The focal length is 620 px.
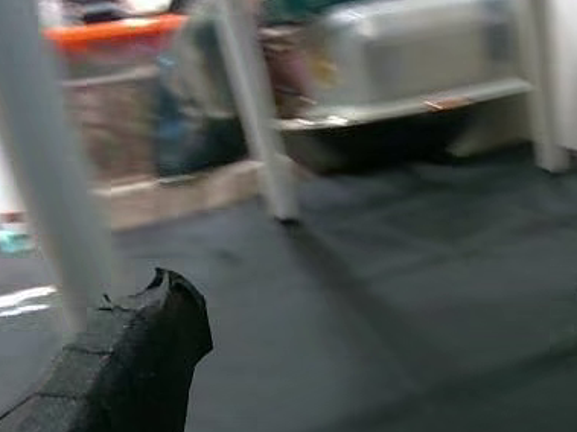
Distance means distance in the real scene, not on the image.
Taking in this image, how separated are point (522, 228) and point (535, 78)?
23.4 cm

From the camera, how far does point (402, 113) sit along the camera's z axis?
33.56 inches

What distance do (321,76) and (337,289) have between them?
540mm

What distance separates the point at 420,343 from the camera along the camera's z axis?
0.415 metres

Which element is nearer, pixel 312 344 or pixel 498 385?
pixel 498 385

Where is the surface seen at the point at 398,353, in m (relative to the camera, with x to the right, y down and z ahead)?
(0.073, 0.091, 0.407)

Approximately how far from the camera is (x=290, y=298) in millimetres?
526

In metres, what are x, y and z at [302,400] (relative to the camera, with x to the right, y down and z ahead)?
(0.009, 0.110, 0.372)

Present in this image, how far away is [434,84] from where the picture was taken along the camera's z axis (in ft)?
2.818

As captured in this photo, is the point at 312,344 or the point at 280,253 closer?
the point at 312,344

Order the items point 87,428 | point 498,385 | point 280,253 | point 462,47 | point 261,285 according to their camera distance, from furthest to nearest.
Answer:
1. point 462,47
2. point 280,253
3. point 261,285
4. point 498,385
5. point 87,428

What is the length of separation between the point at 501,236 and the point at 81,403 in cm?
56.5

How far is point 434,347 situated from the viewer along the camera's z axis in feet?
1.328

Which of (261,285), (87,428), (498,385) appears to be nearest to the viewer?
(87,428)

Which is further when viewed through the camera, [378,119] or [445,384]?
[378,119]

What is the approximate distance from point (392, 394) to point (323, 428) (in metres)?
0.047

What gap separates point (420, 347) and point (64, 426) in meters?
0.364

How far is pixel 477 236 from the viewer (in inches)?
23.58

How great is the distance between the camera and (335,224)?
2.361 feet

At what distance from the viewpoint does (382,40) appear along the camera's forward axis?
33.50 inches

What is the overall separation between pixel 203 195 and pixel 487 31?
582 mm

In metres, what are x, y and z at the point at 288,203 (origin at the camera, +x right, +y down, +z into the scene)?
(0.002, -0.014, 0.752)

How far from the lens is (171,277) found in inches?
3.99
